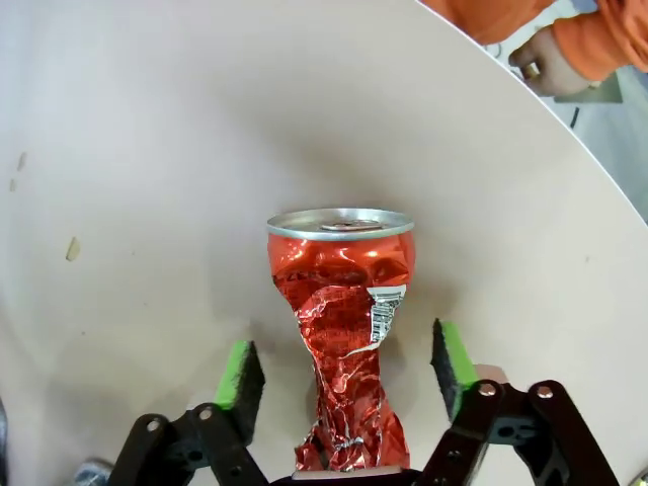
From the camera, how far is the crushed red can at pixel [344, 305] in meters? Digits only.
0.112
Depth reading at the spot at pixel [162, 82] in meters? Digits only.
0.140
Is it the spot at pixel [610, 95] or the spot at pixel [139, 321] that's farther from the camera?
spot at pixel [610, 95]
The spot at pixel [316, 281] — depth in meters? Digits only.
0.111
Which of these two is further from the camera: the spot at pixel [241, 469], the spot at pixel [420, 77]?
spot at pixel [420, 77]
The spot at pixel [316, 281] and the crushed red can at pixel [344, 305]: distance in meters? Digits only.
0.011
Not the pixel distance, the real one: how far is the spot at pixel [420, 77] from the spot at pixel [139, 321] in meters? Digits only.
0.170
